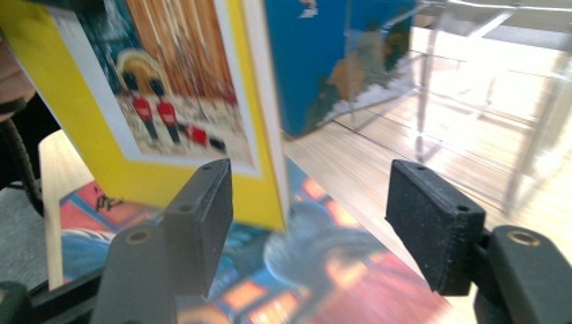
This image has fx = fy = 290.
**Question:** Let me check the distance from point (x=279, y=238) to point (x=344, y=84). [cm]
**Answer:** 21.8 centimetres

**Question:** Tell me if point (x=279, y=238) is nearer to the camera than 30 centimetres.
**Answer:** yes

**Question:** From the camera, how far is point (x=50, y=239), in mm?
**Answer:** 292 millimetres

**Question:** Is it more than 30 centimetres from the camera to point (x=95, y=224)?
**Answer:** no

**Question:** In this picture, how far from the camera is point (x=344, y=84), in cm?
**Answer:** 33.4 centimetres

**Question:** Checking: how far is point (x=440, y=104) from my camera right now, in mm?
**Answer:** 333 millimetres

